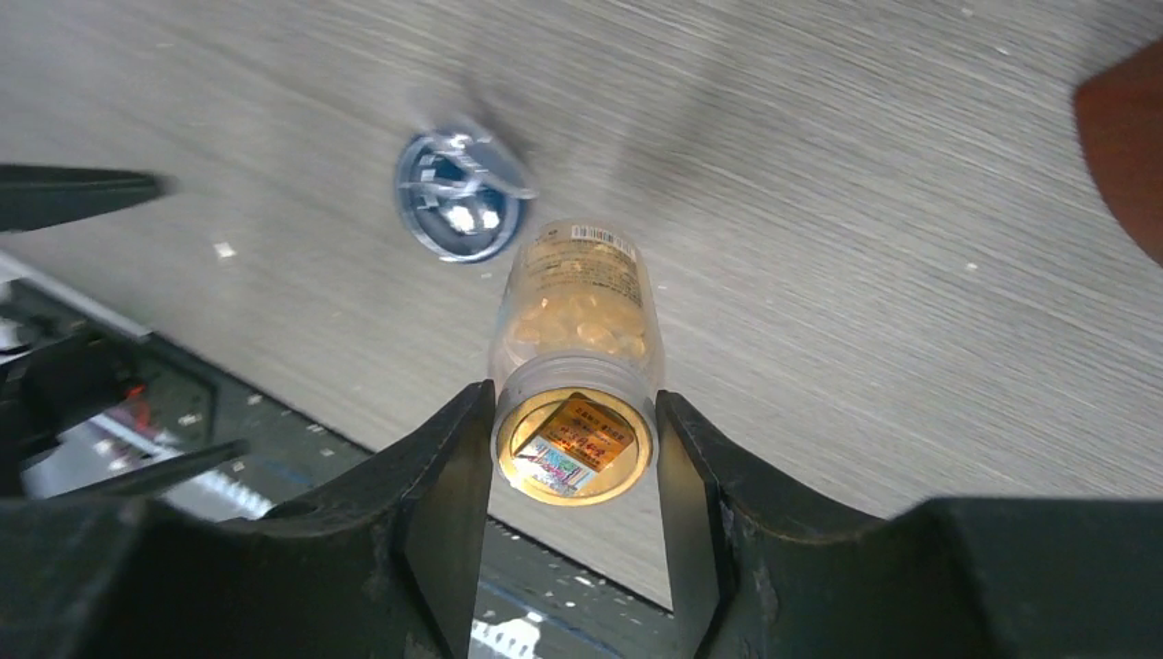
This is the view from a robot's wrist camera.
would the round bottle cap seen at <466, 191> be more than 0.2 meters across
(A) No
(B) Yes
(A)
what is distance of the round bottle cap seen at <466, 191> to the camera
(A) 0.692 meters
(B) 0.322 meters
(B)
